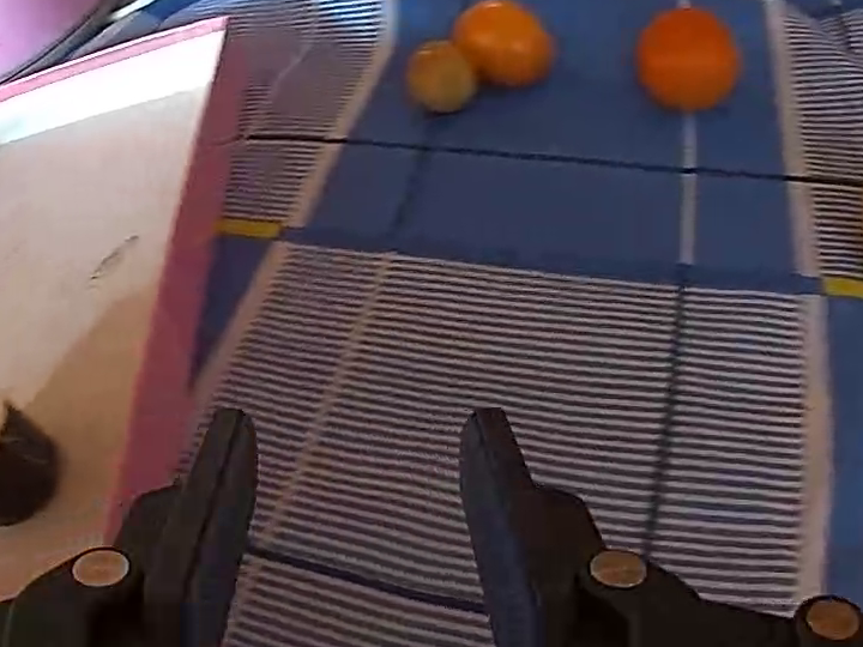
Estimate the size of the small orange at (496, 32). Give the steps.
True span ≈ 3.9 cm
Edge pixels: (474, 4), (536, 82)
Span in pixels = √((536 − 474)² + (82 − 4)²) = 100 px
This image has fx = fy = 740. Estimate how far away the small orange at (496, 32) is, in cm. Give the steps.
Distance from the camera = focal length × true span / span in pixels = 740 × 3.9 / 100 = 28.9 cm
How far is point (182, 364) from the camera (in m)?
0.209
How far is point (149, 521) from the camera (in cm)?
8.7
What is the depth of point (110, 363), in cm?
22.8
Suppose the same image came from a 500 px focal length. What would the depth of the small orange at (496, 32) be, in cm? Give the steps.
Distance from the camera = focal length × true span / span in pixels = 500 × 3.9 / 100 = 19.5 cm
